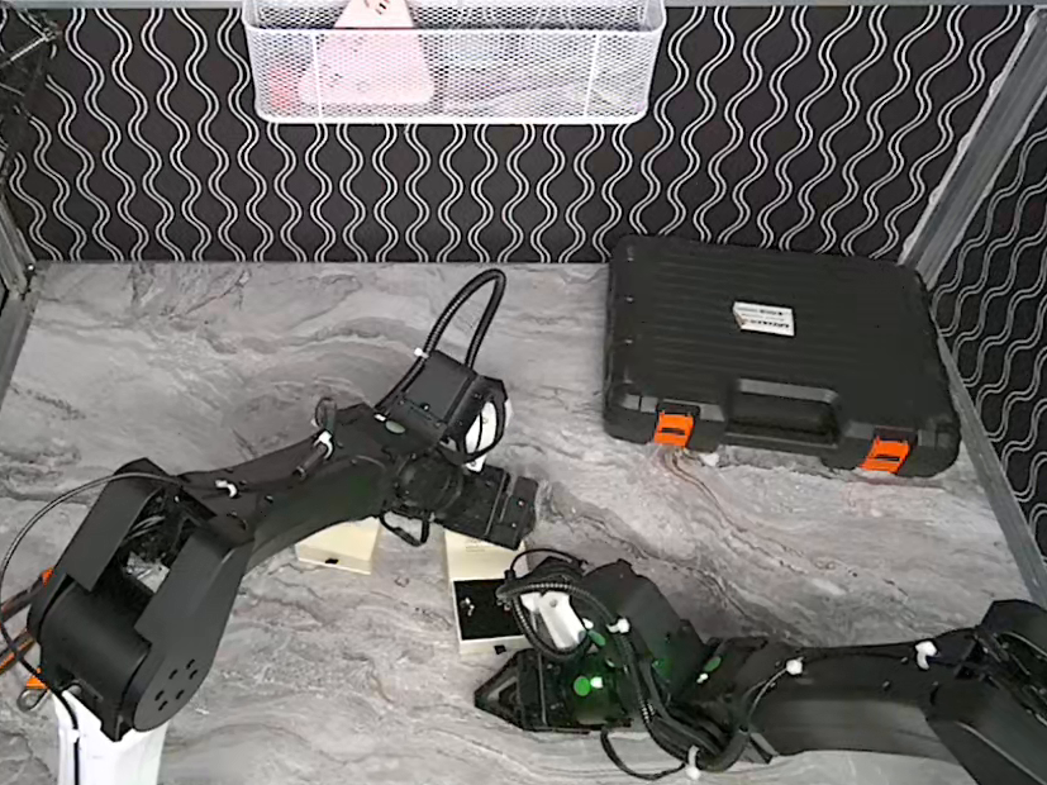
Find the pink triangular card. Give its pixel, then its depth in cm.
(377, 57), 87.8 cm
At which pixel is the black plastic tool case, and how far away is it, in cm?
(708, 347), 106.5 cm
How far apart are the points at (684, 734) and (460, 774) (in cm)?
25.1
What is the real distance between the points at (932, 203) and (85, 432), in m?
1.071
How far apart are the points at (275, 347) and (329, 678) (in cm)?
41.8
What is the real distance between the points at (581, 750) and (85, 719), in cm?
48.4
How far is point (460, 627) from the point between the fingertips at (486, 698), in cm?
6.8
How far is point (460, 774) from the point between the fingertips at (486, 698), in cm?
6.9
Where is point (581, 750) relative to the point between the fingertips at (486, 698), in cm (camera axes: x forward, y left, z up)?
-1.3, -8.5, -4.3
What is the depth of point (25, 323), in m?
1.184
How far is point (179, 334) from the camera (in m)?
1.168
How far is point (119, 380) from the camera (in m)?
1.123
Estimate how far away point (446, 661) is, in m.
0.903
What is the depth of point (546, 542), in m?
0.997
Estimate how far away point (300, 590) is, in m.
0.952
